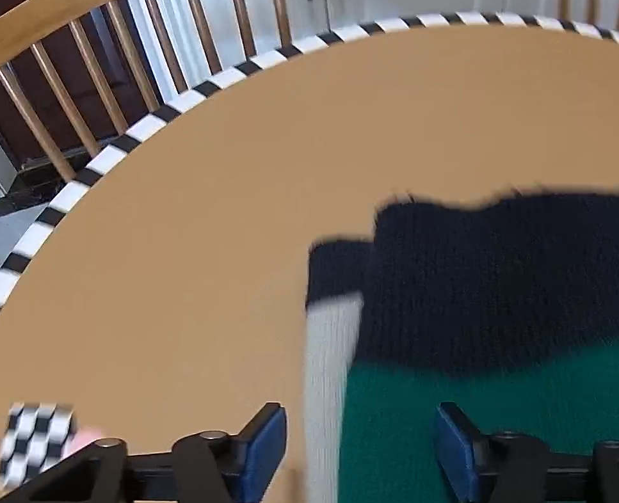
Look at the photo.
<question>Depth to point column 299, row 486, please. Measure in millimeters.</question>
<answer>171mm</answer>
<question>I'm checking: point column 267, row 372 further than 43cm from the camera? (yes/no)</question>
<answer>No</answer>
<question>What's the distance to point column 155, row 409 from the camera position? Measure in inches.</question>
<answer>7.9in</answer>
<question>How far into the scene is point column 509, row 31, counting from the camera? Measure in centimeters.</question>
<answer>39.1cm</answer>
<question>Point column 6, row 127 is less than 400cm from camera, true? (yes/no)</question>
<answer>Yes</answer>
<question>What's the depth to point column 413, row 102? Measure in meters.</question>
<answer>0.321m</answer>
